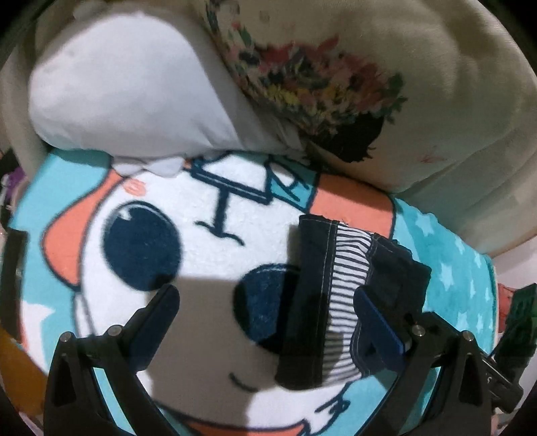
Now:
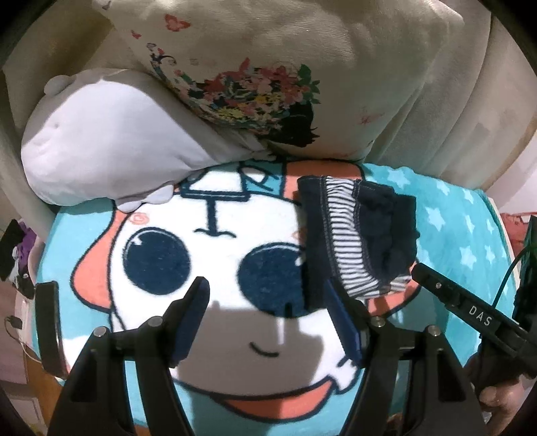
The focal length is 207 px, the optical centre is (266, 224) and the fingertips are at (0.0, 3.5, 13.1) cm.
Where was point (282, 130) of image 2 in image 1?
[335, 137]
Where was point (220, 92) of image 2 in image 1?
[282, 66]
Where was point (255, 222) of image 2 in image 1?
[271, 233]
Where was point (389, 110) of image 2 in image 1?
[453, 158]
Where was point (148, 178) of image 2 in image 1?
[158, 143]
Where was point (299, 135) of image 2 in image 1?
[351, 149]
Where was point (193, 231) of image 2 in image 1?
[194, 223]
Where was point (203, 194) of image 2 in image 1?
[218, 180]
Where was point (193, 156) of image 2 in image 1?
[219, 132]
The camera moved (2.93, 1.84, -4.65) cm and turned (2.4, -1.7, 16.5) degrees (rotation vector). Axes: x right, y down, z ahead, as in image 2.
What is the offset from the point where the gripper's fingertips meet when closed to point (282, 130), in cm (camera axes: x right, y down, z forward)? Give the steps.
In image 1: (335, 137)
Lens distortion: too large to triangulate
Depth ≈ 23.6 cm
Right of the camera ≈ 1.9 cm
Down from the camera ≈ -11.6 cm
Offset = (right, down, depth) - fingertips = (1.9, -11.6, 23.6) - (0.0, 3.5, 13.1) = (1.9, -15.1, 10.5) cm
Between the fingers? no
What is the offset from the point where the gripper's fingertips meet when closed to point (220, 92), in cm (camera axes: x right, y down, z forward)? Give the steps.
In image 1: (282, 66)
Lens distortion: too large to triangulate
Depth ≈ 18.4 cm
Right of the camera ≈ -4.9 cm
Down from the camera ≈ -14.1 cm
Offset = (right, down, depth) - fingertips = (-4.9, -14.1, 18.4) - (0.0, 3.5, 13.1) = (-4.9, -17.6, 5.3) cm
Between the fingers? no
